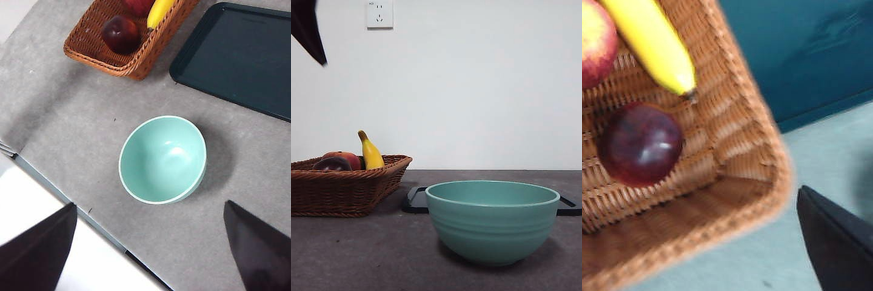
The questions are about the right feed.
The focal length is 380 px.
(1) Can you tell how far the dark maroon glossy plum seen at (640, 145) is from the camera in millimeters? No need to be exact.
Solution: 249 millimetres
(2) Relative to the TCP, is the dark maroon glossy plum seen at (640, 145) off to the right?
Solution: Nope
